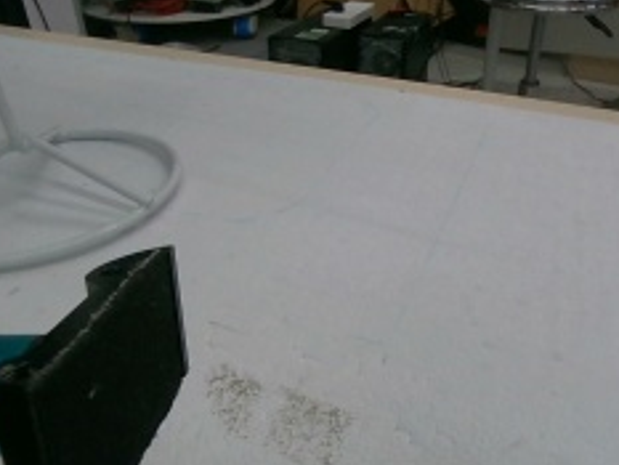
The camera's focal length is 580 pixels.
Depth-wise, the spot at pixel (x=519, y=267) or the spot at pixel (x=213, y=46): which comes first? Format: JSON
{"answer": "spot at pixel (x=519, y=267)"}

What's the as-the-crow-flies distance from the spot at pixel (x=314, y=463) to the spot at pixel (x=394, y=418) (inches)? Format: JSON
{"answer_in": 1.2}

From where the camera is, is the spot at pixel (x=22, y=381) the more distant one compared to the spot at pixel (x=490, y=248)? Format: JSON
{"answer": false}

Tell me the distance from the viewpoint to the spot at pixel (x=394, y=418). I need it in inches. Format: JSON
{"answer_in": 7.1}

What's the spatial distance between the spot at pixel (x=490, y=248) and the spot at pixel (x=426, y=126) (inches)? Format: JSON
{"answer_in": 5.2}

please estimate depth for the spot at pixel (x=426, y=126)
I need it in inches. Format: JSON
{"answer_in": 14.3}

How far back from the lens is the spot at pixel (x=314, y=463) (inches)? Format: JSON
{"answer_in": 6.6}

